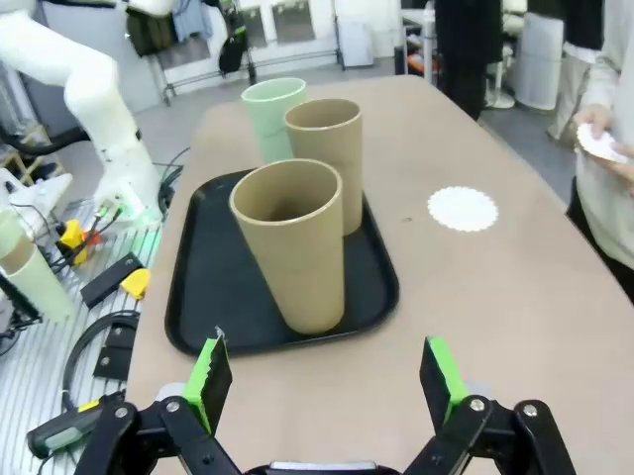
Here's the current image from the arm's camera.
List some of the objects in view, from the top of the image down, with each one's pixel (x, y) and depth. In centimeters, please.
1. white cylindrical bin: [537, 73]; 231.9 cm
2. light green cup: [267, 103]; 41.9 cm
3. tan cup: [329, 131]; 33.7 cm
4. tan cup: [288, 214]; 32.6 cm
5. yellow plastic part: [73, 237]; 69.0 cm
6. white cylindrical bin: [24, 265]; 49.2 cm
7. black tray: [217, 280]; 42.8 cm
8. yellow plastic part: [136, 284]; 62.2 cm

